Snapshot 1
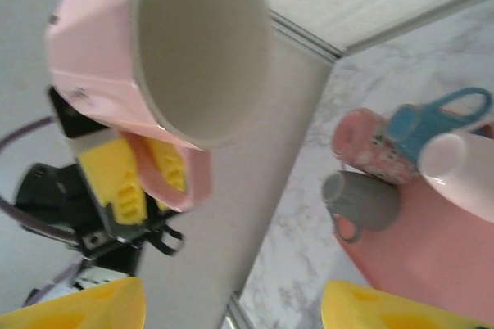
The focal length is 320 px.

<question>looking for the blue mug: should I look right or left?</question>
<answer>right</answer>
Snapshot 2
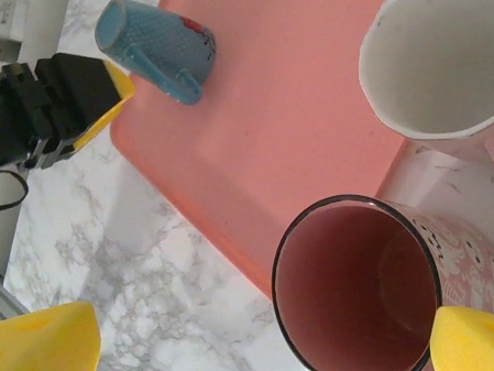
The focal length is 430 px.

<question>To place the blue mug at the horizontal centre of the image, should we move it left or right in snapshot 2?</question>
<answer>right</answer>
